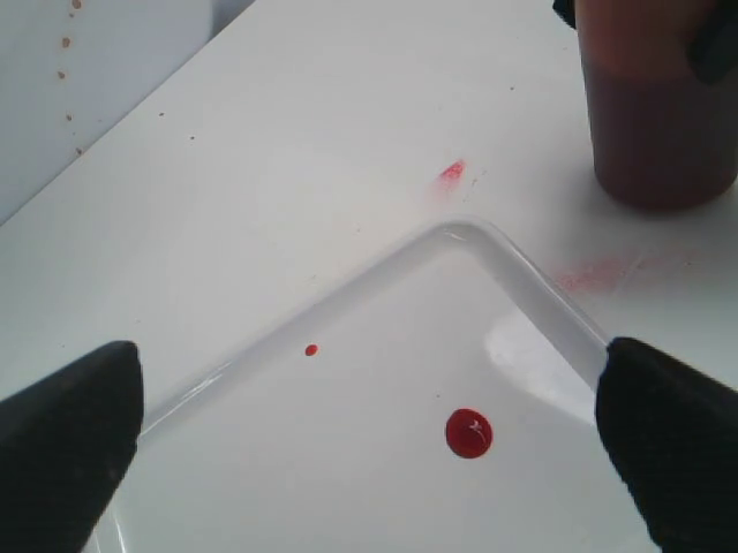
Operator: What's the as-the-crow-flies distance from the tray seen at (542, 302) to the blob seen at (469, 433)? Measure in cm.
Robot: about 7.5 cm
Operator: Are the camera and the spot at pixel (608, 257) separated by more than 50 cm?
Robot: no
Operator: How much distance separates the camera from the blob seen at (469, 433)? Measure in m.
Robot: about 0.263 m
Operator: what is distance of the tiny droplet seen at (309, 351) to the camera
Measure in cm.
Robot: about 31.0 cm
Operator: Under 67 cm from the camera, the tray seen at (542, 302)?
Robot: yes
